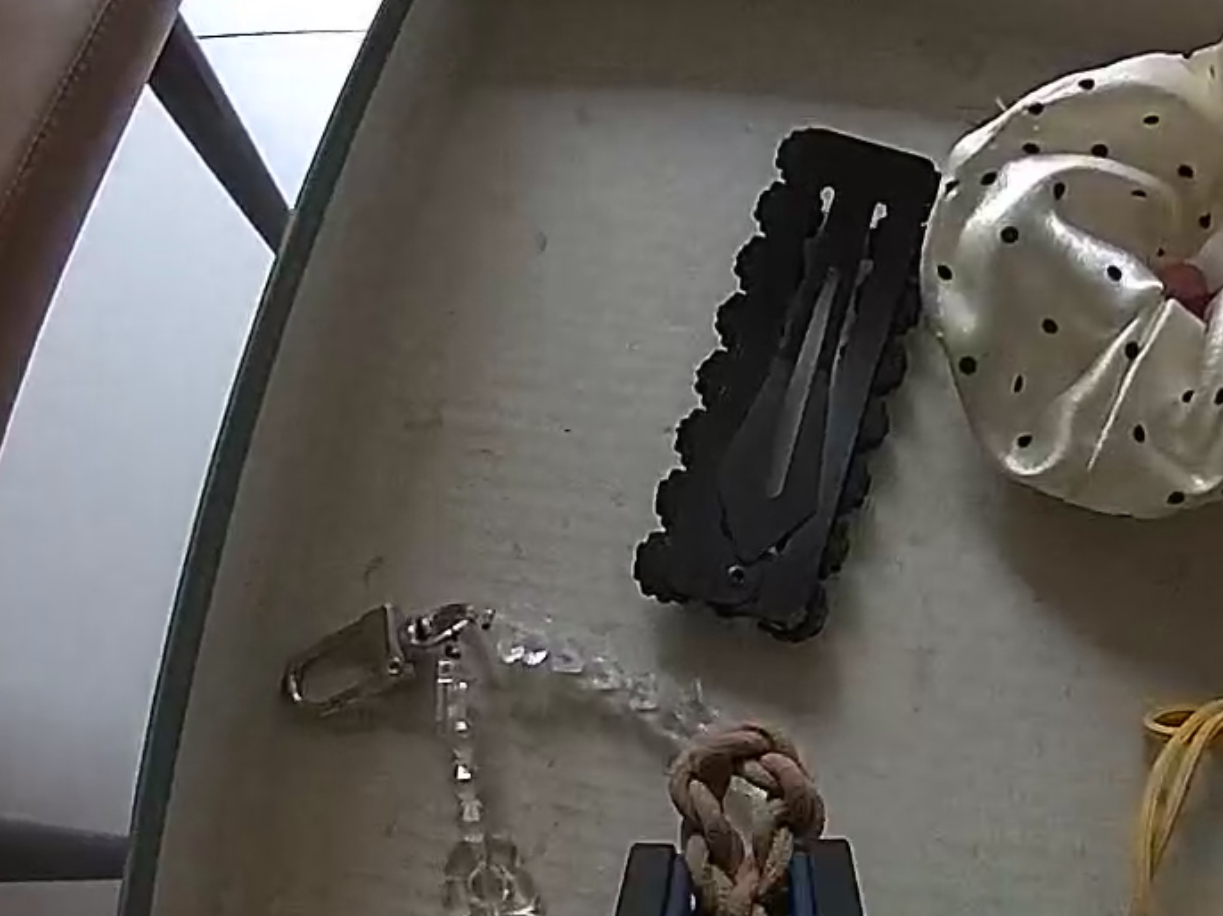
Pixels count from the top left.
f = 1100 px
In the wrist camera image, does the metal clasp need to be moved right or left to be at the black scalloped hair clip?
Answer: right
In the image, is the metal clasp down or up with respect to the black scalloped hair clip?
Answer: down
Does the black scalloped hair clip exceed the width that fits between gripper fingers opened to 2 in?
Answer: nope
